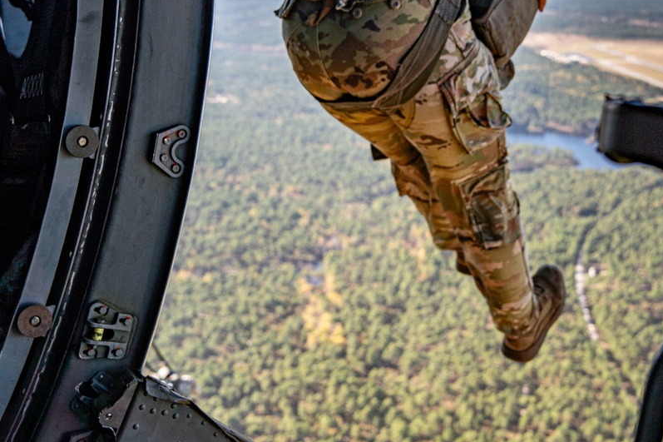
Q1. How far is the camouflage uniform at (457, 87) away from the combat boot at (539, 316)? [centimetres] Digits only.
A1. 83

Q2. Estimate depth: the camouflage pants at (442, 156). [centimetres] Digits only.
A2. 229

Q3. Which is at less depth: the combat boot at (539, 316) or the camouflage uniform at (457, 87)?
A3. camouflage uniform

